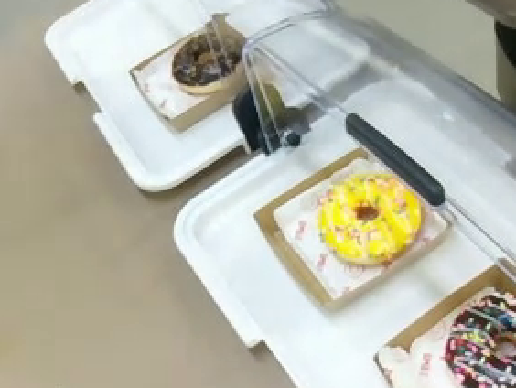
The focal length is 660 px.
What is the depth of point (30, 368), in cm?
64.2
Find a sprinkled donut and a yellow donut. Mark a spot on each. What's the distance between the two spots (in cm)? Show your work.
Sprinkled donut: at (505, 344), depth ≈ 46.7 cm
Yellow donut: at (370, 216), depth ≈ 58.8 cm
Offset in the image plane ≈ 12.9 cm
Depth offset = 58.8 - 46.7 = 12.1 cm
Total distance = sqrt(offset in the image plane^2 + depth offset^2) = sqrt(12.9^2 + 12.1^2) = 17.7 cm
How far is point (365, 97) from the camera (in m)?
0.462
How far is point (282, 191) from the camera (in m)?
0.660
